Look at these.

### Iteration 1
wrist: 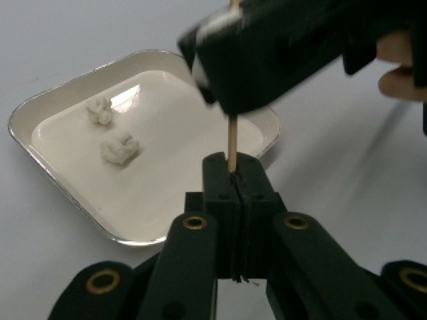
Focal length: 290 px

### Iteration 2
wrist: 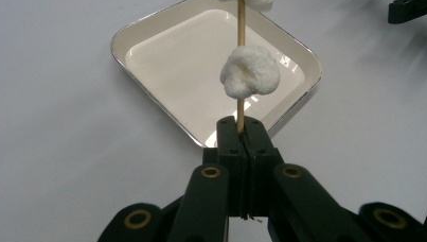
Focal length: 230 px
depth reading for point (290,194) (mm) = 61
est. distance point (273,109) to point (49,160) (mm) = 173
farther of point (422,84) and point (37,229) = point (422,84)
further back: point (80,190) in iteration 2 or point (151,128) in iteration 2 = point (151,128) in iteration 2
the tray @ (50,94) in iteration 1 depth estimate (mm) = 209
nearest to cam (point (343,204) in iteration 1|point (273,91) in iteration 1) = point (273,91) in iteration 1
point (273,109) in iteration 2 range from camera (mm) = 202
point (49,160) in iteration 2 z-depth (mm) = 154
